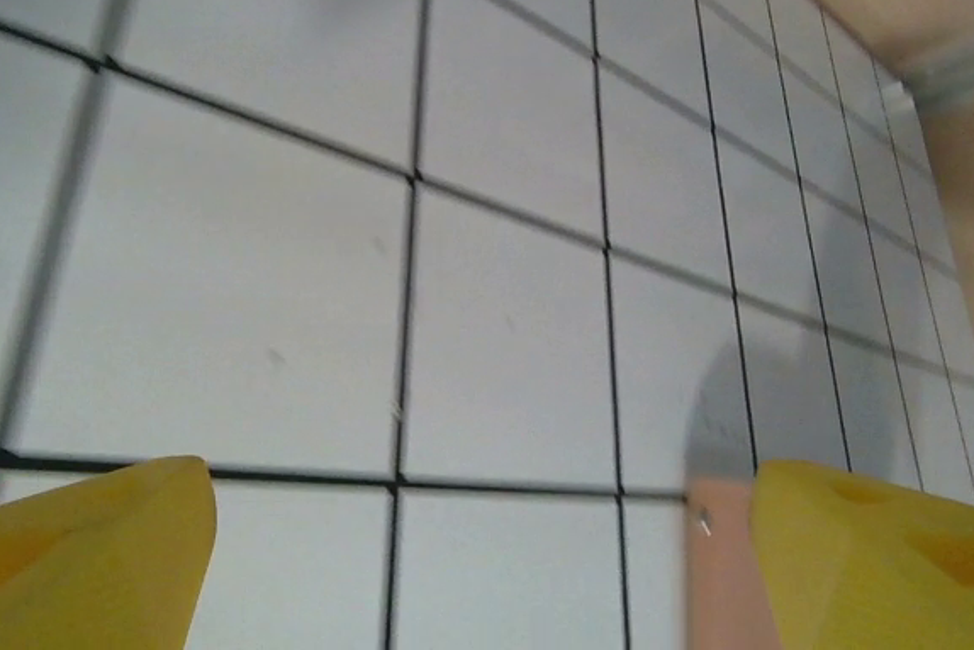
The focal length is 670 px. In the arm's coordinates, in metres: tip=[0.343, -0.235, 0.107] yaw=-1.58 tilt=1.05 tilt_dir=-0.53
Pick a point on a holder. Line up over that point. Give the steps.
Holder: at (720, 565)
Where the gripper would land: (215, 501)
Gap right in the picture ≈ 0.212 m
Gap up in the picture ≈ -0.021 m
Picture right, in the arm's axes = (cos(yaw), sin(yaw)) = (cos(-1.58), sin(-1.58)) = (-0.009, -1.000)
Picture up, in the arm's axes = (-sin(yaw), cos(yaw)) = (1.000, -0.009)
Move = gap right × picture right + gap up × picture up = 0.212 × (-0.009, -1.000) + (-0.021) × (1.000, -0.009) = (-0.023, -0.212) m
New position = tip + move = (0.343, -0.235) + (-0.023, -0.212) = (0.320, -0.447) m
Length of the move = √((-0.023)² + (-0.212)²) = 0.213 m
Lined up to begin with (within 0.02 m)? 0.213 ≥ 0.02, so no
